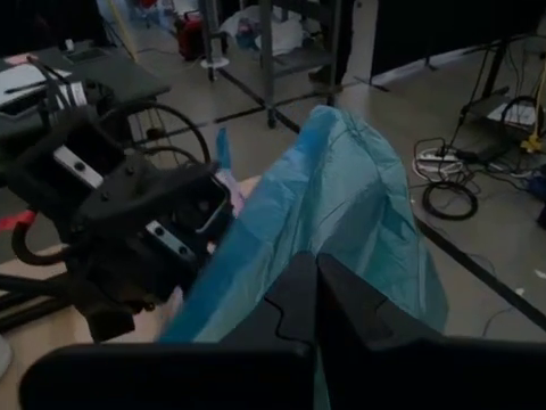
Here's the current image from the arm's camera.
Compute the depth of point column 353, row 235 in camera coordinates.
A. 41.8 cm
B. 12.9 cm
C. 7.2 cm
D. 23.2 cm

B. 12.9 cm

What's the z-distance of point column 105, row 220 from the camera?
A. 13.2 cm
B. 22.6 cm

B. 22.6 cm

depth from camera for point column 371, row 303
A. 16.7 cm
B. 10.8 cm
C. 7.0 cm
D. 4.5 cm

C. 7.0 cm

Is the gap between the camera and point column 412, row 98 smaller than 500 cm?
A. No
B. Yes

B. Yes

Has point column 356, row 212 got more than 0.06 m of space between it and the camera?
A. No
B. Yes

B. Yes

